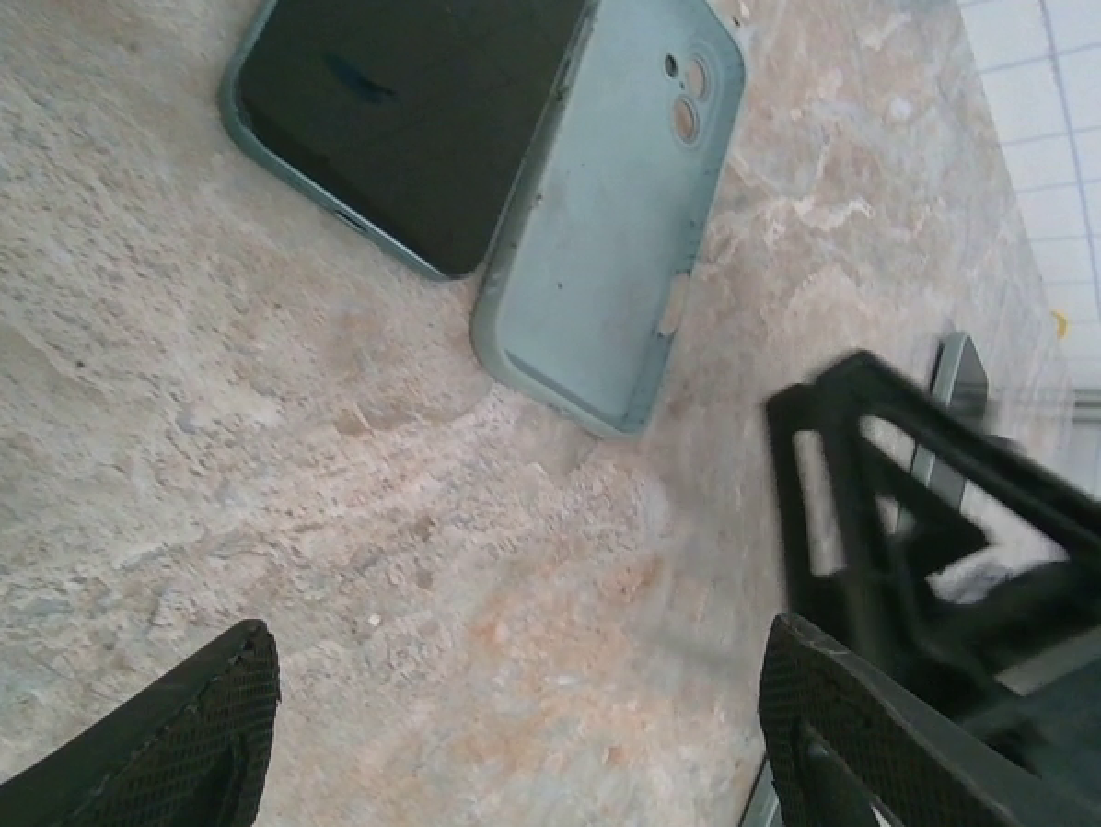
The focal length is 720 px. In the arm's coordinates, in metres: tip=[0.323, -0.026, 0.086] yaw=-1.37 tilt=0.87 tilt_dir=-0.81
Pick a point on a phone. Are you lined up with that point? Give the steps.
Phone: at (405, 102)
Where the gripper would land if it went straight down: (250, 550)
Gap right in the image ≈ 0.035 m
Gap up in the image ≈ 0.098 m
Image right, in the arm's axes = (cos(yaw), sin(yaw)) = (cos(-1.37), sin(-1.37)) = (0.199, -0.980)
Image up, in the arm's axes = (-sin(yaw), cos(yaw)) = (0.980, 0.199)
Move = gap right * image right + gap up * image up = 0.035 * (0.199, -0.980) + 0.098 * (0.980, 0.199) = (0.103, -0.015) m
New position = tip + move = (0.323, -0.026) + (0.103, -0.015) = (0.426, -0.041) m
Length of the move = sqrt(0.103^2 + (-0.015)^2) = 0.104 m
Lined up (within 0.02 m)? 0.104 >= 0.02, so no
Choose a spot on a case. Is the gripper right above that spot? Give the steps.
Case: at (614, 221)
Where the gripper would land if it went straight down: (250, 550)
Gap right in the image ≈ 0.119 m
Gap up in the image ≈ 0.083 m
Image right, in the arm's axes = (cos(yaw), sin(yaw)) = (cos(-1.37), sin(-1.37)) = (0.199, -0.980)
Image up, in the arm's axes = (-sin(yaw), cos(yaw)) = (0.980, 0.199)
Move = gap right * image right + gap up * image up = 0.119 * (0.199, -0.980) + 0.083 * (0.980, 0.199) = (0.105, -0.100) m
New position = tip + move = (0.323, -0.026) + (0.105, -0.100) = (0.428, -0.126) m
Length of the move = sqrt(0.105^2 + (-0.100)^2) = 0.145 m
Lined up (within 0.02 m)? 0.145 >= 0.02, so no
